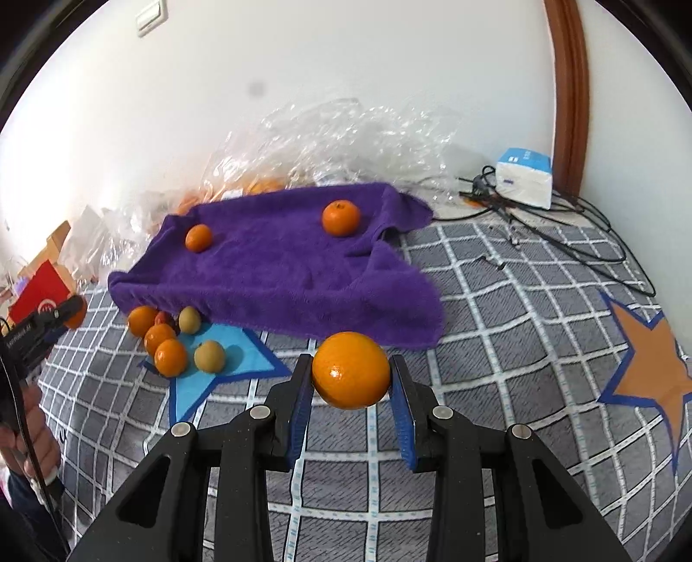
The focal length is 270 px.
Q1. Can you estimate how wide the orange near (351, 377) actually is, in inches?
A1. The true width of the orange near (351, 377) is 1.2 in.

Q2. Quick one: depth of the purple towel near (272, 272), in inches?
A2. The purple towel near (272, 272) lies at roughly 10.4 in from the camera.

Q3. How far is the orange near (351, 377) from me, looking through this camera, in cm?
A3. The orange near (351, 377) sits 9.7 cm from the camera.

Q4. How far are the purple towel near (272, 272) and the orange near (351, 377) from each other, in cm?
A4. Going straight from the purple towel near (272, 272) to the orange near (351, 377) covers 19.3 cm.

